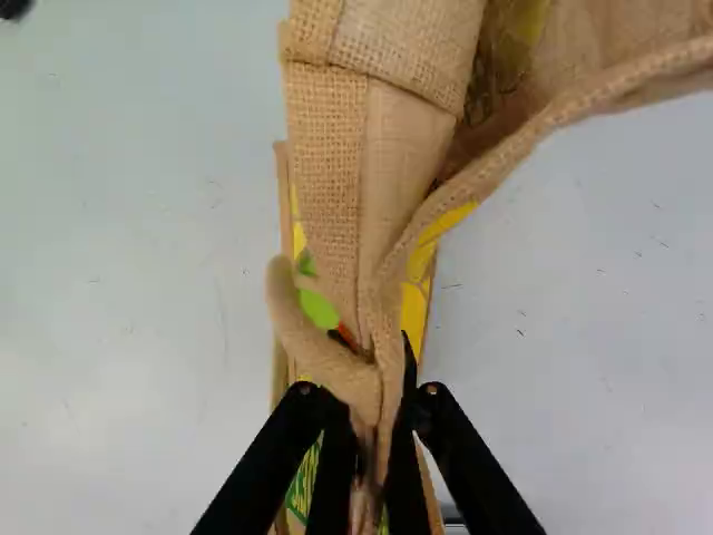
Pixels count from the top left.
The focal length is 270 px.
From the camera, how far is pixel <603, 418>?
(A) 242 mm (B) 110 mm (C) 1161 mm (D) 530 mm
D

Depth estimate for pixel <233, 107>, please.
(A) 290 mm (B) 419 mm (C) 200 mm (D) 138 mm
B

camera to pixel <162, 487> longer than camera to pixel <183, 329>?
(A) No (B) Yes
B

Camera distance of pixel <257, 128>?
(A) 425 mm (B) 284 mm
A

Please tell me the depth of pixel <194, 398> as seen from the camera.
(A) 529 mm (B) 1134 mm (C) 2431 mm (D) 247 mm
A

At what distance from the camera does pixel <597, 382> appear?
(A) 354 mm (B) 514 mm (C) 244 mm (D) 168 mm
B

